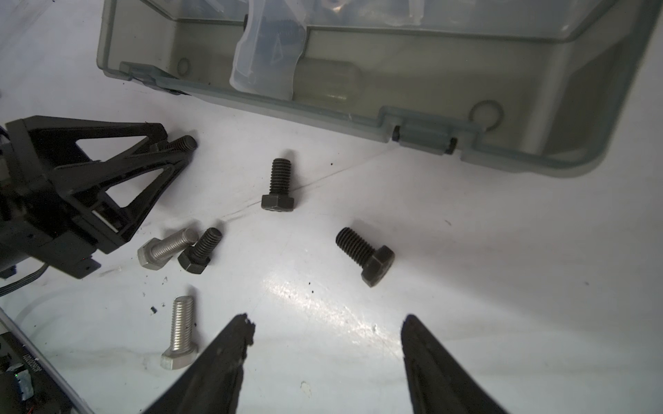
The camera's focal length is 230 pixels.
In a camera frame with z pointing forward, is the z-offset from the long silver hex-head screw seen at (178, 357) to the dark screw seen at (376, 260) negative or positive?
negative
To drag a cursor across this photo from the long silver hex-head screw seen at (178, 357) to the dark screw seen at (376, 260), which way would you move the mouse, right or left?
right
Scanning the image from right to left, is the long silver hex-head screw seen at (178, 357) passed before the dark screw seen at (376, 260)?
no
